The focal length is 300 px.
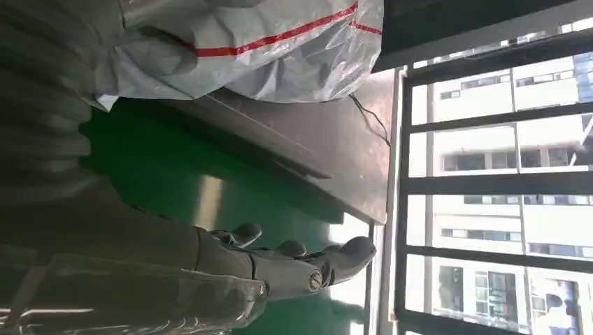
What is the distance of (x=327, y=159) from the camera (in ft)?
1.431

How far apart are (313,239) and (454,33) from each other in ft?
1.181

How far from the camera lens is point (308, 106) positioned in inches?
15.67

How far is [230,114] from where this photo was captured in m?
0.285

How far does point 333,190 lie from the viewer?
50.6cm

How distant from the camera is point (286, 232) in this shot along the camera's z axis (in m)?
0.457

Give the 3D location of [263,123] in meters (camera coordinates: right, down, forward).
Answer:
(-0.035, -0.050, 0.324)

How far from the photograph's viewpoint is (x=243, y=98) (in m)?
0.299

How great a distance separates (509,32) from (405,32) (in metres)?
0.110

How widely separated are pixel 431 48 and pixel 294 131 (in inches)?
7.64

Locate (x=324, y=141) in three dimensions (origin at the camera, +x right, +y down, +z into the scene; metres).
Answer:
(0.040, -0.041, 0.431)

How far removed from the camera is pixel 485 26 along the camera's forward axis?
32.0 centimetres

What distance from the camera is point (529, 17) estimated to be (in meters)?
0.300

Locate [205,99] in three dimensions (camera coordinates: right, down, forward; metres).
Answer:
(-0.079, -0.061, 0.263)

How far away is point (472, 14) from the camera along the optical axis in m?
0.330
